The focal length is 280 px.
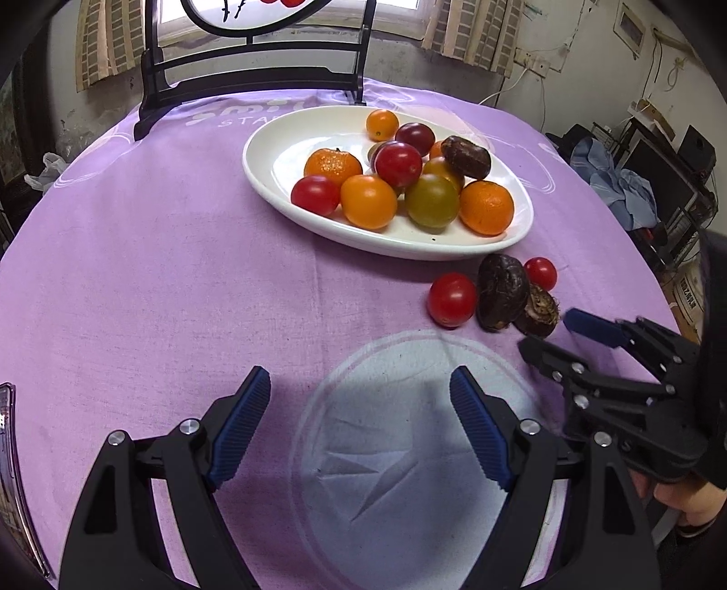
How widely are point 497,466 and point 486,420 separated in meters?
0.018

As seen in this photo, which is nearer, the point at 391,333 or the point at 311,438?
the point at 311,438

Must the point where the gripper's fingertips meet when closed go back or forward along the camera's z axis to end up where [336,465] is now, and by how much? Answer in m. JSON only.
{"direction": "back", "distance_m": 0.020}

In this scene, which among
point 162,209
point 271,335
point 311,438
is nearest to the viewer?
point 311,438

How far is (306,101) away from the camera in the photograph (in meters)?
0.341

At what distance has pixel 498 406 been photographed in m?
0.084

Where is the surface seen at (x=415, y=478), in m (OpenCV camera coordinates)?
(0.027, 0.085, 0.111)

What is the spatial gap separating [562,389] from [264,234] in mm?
231

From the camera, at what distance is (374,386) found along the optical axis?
136 millimetres

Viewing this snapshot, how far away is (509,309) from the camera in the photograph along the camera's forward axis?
0.145 metres

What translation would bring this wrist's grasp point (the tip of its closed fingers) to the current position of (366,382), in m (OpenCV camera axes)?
(0.004, 0.007, 0.006)

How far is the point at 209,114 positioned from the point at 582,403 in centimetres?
50.0

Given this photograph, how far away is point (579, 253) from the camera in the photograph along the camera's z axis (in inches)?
9.13

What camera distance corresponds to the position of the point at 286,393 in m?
0.127

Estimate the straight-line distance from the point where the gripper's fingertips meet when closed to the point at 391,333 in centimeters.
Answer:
3.3

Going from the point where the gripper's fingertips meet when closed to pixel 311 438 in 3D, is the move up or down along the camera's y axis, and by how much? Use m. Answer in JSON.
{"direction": "down", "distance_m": 0.030}

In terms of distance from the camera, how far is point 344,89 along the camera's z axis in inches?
13.59

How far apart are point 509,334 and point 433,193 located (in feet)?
0.348

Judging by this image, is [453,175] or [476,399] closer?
[476,399]

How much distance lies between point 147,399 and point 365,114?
1.130ft

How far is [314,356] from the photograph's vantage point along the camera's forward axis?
140 mm

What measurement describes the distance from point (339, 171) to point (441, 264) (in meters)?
0.096

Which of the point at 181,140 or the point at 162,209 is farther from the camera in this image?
the point at 181,140

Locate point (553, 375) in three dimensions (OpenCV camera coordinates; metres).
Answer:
(0.108, 0.043, 0.124)

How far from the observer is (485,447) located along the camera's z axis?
7.6cm

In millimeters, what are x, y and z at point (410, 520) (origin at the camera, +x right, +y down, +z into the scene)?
(24, 103, 98)

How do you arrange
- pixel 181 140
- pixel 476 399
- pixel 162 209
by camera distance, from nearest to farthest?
pixel 476 399
pixel 162 209
pixel 181 140
